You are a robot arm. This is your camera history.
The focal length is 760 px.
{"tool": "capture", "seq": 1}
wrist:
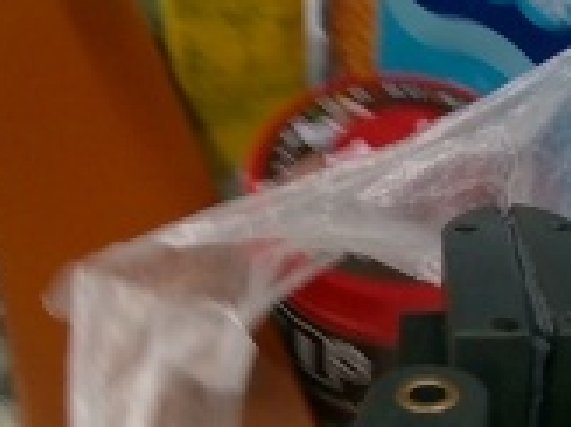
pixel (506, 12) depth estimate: 16.4 centimetres
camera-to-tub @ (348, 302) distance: 13.5 centimetres
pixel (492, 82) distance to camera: 17.7 centimetres
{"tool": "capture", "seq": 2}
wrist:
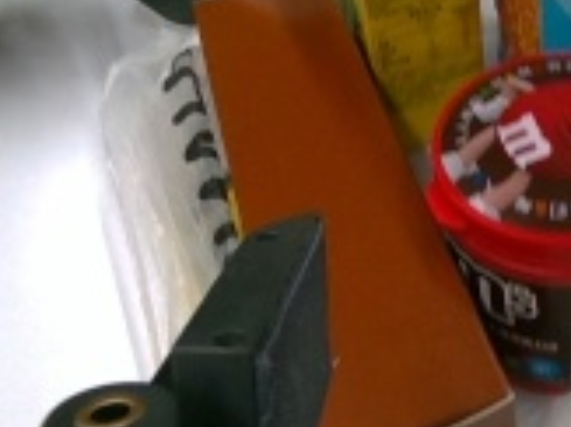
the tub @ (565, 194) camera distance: 16.1 centimetres
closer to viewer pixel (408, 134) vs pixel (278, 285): pixel (278, 285)
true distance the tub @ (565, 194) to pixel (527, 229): 1.2 centimetres
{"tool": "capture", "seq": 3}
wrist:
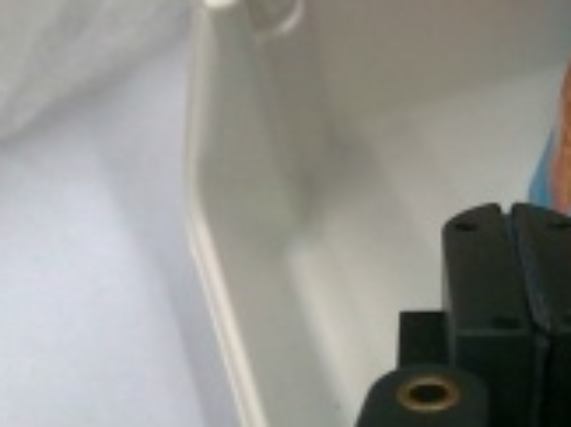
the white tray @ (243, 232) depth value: 19.1 centimetres
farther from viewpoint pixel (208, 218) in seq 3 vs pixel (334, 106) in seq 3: pixel (334, 106) in seq 3
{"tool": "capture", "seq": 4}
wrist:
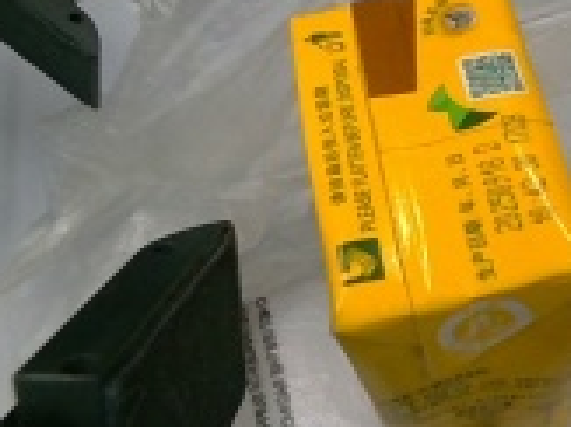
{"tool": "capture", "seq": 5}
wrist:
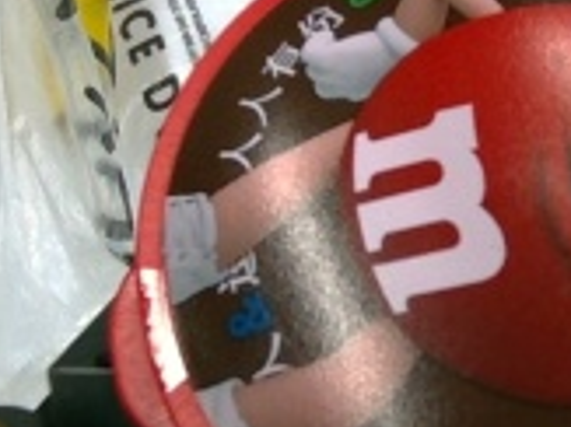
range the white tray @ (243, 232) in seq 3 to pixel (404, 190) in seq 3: 5.0 centimetres
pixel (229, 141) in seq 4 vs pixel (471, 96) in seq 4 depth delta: 6.0 centimetres
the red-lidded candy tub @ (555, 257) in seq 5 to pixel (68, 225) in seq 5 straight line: 19.5 centimetres
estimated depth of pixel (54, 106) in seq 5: 23.7 centimetres
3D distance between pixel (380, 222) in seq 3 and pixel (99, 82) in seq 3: 9.5 centimetres
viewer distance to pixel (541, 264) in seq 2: 16.2 centimetres
